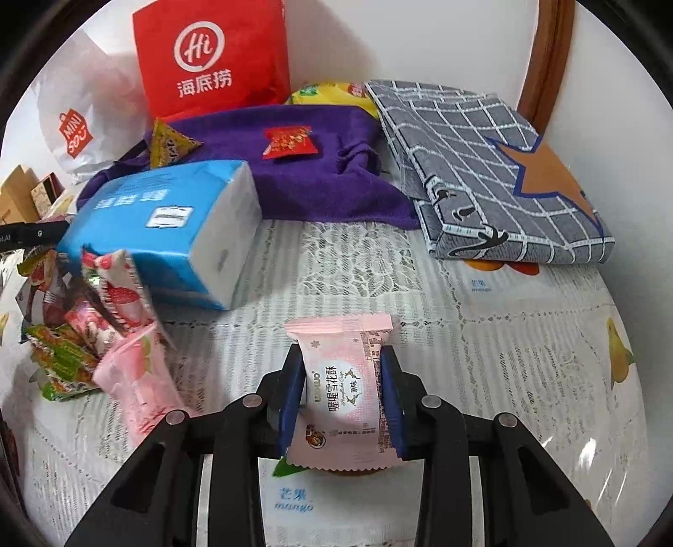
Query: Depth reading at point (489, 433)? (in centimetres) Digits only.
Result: 6.2
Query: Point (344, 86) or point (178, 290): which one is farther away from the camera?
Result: point (344, 86)
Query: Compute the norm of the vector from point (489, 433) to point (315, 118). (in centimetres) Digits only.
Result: 35.4
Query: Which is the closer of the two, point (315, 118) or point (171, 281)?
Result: point (171, 281)
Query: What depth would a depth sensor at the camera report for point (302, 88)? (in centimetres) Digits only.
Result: 30.2
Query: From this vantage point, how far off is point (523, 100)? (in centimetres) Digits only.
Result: 32.2
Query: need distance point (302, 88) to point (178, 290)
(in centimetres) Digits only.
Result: 34.9
